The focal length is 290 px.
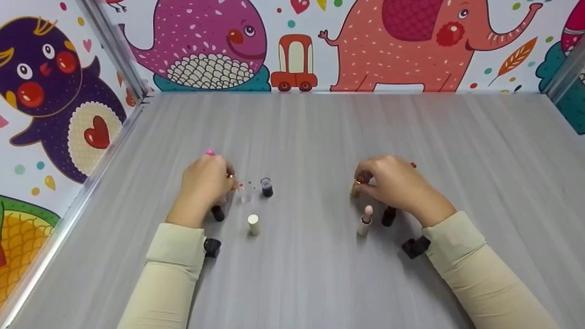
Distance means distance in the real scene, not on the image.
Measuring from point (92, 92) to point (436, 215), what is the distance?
820 millimetres

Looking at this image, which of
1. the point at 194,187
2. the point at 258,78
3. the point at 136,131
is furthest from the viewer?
the point at 258,78

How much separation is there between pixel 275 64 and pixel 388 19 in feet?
1.030

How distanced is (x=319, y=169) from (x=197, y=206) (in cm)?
28.3

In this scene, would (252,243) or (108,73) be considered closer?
(252,243)

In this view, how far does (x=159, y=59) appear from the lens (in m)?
0.819

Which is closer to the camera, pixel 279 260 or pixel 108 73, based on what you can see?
pixel 279 260

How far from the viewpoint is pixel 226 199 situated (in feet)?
1.971

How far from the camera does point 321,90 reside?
0.847 metres

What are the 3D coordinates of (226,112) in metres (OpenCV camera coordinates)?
(-0.178, -0.140, 0.779)

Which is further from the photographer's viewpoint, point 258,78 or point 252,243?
point 258,78

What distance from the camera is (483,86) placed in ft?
2.634

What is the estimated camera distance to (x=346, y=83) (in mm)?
829

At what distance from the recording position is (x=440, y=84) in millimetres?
809

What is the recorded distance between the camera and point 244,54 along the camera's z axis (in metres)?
0.784

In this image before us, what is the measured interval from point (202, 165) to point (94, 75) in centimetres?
46.9

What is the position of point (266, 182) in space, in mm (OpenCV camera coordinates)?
(-51, 35, 576)

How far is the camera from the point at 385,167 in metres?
0.472

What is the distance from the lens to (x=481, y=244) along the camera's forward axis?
39.3cm

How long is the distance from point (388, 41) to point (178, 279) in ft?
2.300

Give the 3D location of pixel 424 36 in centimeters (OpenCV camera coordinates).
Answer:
(33.4, -32.3, 70.8)

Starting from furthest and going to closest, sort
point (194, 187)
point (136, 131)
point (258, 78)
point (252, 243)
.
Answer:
point (258, 78)
point (136, 131)
point (252, 243)
point (194, 187)

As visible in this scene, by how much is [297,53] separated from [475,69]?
1.621 ft
